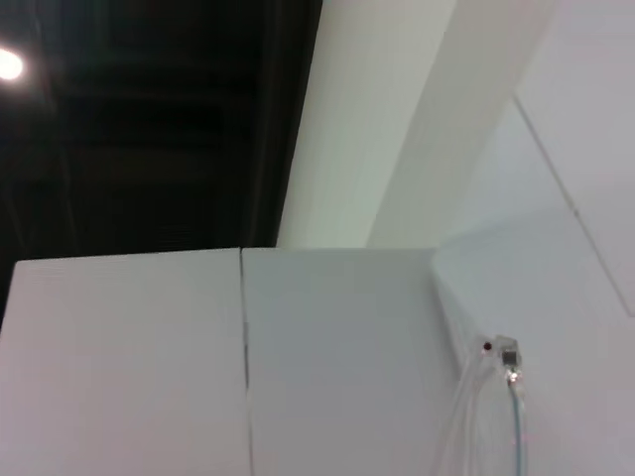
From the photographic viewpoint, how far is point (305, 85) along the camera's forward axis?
2.537 metres

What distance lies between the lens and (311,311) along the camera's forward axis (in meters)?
0.981

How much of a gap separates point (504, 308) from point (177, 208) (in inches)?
99.07

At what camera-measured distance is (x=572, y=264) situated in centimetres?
67.0

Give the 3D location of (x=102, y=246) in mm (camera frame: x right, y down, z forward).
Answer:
(-1186, 38, 3239)

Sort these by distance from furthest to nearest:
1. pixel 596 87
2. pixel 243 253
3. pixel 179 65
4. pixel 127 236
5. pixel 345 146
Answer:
1. pixel 127 236
2. pixel 179 65
3. pixel 345 146
4. pixel 243 253
5. pixel 596 87

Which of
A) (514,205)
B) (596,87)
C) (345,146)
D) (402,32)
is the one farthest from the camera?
(345,146)

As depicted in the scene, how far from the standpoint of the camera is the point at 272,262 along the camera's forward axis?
3.365ft

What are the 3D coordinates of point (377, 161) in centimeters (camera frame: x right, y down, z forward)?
(13.5, -19.8, 151.5)

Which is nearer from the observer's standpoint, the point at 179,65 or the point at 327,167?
the point at 327,167

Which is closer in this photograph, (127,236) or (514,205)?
(514,205)

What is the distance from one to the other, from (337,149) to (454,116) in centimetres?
80.9

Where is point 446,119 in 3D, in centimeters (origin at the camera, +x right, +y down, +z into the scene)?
(23.4, -22.9, 115.1)

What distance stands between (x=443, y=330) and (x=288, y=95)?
176.3cm

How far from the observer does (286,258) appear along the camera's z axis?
103.5 centimetres

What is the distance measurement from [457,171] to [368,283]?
0.908ft

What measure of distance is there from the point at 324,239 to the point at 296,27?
0.866 metres

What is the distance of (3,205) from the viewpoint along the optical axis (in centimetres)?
293.8

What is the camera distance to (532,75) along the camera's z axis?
747 mm

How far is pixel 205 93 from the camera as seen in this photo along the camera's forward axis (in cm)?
264.0

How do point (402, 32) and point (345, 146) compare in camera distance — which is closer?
point (402, 32)

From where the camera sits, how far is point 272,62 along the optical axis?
94.84 inches

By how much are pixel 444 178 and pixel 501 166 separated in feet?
1.132
